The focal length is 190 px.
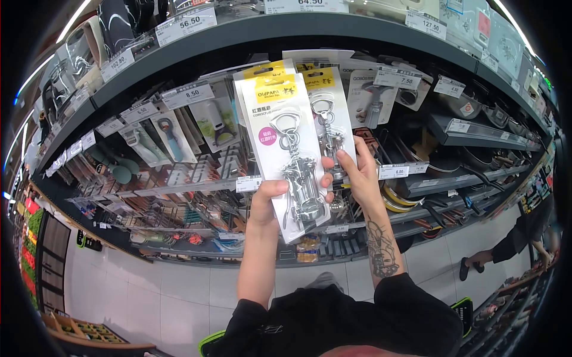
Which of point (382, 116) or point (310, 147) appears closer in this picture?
point (310, 147)

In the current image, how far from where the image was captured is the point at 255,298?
1.090 ft

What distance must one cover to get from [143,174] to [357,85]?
812 mm

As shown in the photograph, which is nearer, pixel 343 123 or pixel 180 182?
pixel 343 123

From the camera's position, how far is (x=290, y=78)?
9.00 inches

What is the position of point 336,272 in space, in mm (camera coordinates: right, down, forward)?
(407, 749, 1350)

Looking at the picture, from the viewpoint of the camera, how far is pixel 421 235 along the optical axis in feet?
4.04

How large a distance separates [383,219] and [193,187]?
19.38 inches

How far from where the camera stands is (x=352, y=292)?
126.9 centimetres

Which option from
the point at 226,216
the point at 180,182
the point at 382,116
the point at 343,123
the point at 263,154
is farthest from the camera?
the point at 226,216

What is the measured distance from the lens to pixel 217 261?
1.35m

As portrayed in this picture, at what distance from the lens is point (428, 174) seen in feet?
1.79

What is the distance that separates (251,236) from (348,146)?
23.6 cm

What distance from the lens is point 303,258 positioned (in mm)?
1339

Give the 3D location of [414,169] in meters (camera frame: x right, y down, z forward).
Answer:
(0.384, -0.037, 0.460)

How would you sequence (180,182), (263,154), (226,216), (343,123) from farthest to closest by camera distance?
(226,216) > (180,182) > (343,123) > (263,154)

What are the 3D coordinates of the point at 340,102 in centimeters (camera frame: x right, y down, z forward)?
(9.5, -14.2, 29.8)

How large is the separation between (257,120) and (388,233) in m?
0.33

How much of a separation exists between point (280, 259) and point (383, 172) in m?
1.11

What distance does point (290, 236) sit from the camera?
0.860 feet

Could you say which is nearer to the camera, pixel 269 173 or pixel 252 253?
pixel 269 173

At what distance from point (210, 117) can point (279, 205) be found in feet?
0.94

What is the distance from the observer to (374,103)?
0.36 m
